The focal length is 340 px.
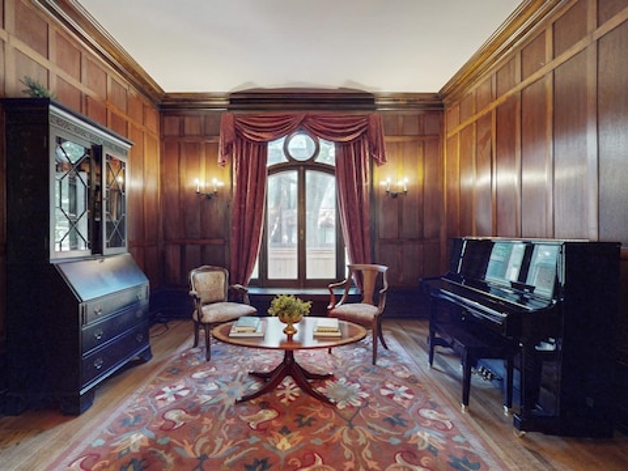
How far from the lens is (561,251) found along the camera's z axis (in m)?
2.34

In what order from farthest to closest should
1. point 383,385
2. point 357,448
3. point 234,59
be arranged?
point 234,59
point 383,385
point 357,448

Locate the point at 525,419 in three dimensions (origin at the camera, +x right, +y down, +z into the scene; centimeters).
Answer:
(138, 120, 230)

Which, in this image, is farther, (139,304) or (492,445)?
(139,304)

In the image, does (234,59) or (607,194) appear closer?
(607,194)

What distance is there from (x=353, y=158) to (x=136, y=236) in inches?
127

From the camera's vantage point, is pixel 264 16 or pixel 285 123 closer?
pixel 264 16

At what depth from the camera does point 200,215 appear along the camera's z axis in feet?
17.1

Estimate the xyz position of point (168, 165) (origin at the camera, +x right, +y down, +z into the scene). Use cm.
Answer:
(-224, -107, 518)

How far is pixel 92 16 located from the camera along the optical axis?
3.20m

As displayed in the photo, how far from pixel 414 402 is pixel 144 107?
16.0 feet

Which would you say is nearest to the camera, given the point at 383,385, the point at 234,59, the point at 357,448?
the point at 357,448

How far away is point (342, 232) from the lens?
5.34 metres

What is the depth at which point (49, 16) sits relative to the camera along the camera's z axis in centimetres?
296

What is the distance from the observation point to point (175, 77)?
177 inches

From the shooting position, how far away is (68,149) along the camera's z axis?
2.70 m

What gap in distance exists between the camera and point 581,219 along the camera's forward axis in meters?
2.74

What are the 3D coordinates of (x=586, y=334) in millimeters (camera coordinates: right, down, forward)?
(1778, 646, 2310)

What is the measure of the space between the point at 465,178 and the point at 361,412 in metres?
3.44

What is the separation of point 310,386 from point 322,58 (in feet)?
11.6

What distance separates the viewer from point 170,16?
3202 mm

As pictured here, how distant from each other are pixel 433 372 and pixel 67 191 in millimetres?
3594

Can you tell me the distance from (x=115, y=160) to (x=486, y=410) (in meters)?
3.91
